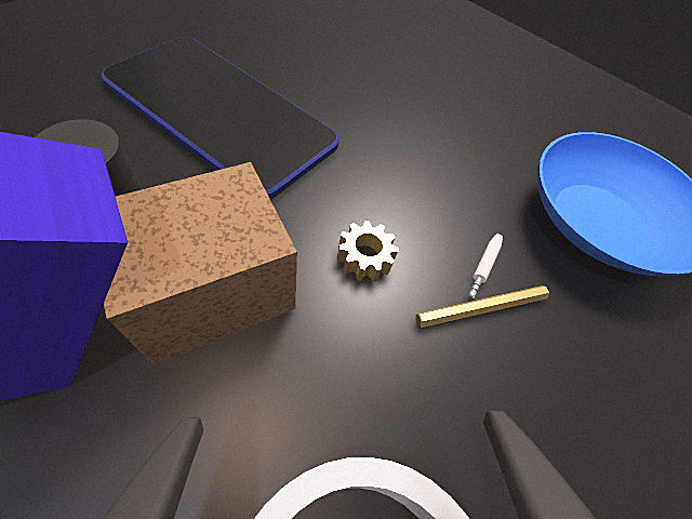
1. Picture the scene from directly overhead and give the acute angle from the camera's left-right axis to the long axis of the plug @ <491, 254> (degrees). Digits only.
59
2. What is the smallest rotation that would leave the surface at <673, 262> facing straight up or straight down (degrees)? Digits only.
45
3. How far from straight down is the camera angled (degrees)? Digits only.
33
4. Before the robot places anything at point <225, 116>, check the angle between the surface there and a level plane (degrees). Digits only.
0
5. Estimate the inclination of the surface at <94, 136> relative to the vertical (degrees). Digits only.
90
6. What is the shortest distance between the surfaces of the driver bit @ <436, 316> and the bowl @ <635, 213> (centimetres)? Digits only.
3
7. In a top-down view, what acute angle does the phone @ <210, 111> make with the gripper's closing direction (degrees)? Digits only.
40
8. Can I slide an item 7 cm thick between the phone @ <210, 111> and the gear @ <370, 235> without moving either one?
No.
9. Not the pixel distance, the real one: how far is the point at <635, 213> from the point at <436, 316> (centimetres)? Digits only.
17
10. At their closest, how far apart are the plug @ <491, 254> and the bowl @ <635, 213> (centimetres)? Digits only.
3
